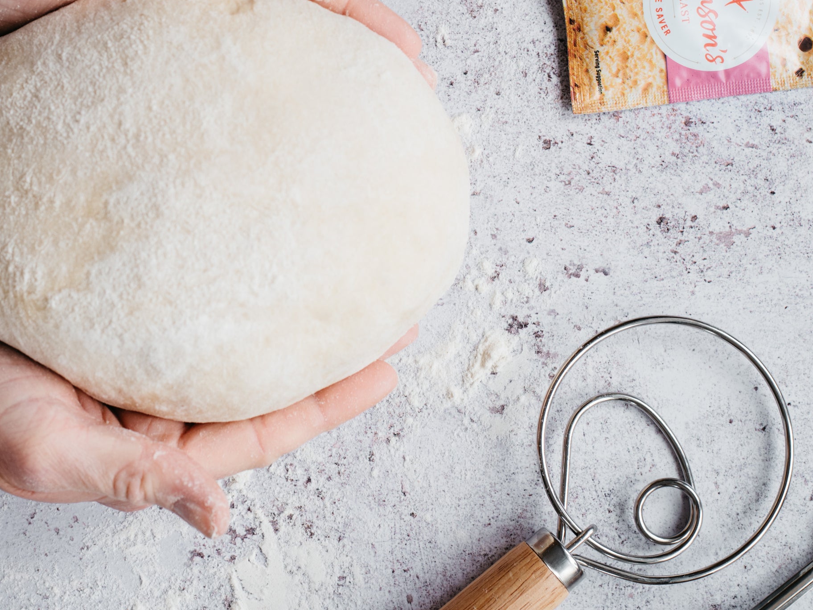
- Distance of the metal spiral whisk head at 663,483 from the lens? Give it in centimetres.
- About 36.5 centimeters from the camera.
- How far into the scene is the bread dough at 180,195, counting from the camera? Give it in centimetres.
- The depth is 29.9 centimeters.
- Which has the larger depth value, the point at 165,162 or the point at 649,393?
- The point at 649,393.
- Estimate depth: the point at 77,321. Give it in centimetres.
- Around 30.1 centimeters.
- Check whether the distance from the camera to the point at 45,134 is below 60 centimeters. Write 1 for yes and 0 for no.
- 1
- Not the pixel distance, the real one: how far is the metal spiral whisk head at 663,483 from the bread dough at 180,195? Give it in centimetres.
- About 18.3 centimeters apart.
